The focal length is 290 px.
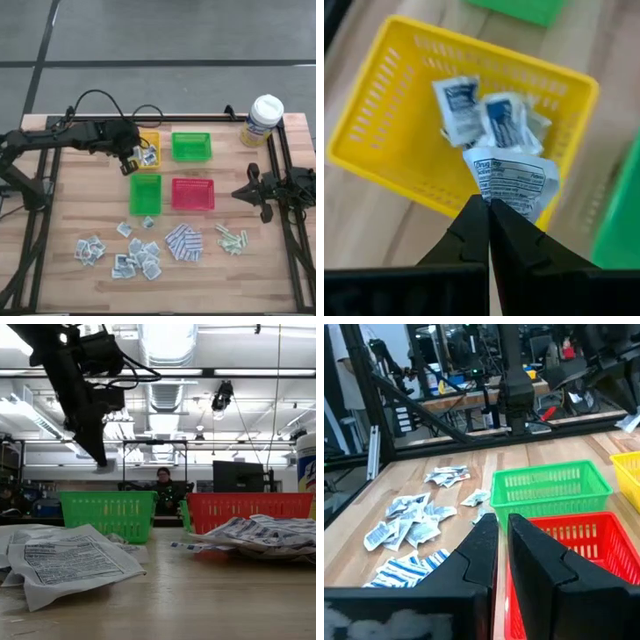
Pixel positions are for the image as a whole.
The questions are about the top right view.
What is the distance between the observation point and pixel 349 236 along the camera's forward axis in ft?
0.78

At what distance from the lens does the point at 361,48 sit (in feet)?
0.86

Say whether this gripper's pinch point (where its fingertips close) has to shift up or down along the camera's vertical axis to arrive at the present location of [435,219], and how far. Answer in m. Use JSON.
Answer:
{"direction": "down", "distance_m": 0.031}

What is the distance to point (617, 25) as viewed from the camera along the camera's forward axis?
246 mm

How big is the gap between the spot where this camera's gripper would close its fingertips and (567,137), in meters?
0.10

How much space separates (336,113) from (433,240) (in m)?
0.15

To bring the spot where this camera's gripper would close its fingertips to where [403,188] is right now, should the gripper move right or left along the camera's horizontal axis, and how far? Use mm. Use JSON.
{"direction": "left", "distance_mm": 55}

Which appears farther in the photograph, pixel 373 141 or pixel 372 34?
pixel 372 34

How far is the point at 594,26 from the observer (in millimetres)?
248

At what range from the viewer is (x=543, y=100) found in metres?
0.22

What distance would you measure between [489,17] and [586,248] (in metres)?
0.21

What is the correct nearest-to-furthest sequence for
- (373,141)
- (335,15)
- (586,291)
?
(586,291) < (373,141) < (335,15)

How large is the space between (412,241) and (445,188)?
52mm

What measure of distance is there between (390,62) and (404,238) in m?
0.14

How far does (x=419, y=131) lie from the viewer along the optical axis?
243mm

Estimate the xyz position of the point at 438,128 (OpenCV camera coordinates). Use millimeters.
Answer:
(-38, -25, 243)

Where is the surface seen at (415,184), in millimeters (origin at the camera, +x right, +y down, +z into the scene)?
(-50, 20, 210)

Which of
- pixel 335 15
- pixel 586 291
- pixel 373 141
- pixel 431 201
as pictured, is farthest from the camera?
pixel 335 15

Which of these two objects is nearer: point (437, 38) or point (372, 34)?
point (437, 38)

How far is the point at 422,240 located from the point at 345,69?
174 mm

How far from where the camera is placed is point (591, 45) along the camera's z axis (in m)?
0.25

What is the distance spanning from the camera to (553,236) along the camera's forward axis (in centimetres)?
22.5

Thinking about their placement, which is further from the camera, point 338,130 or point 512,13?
point 512,13

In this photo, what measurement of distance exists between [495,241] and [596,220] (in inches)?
6.42

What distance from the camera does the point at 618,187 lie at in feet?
0.57

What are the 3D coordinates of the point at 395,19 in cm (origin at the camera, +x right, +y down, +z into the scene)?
(-6.1, -9.8, 19.7)

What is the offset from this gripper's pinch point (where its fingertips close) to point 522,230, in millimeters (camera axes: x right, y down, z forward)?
(8, 0, -32)
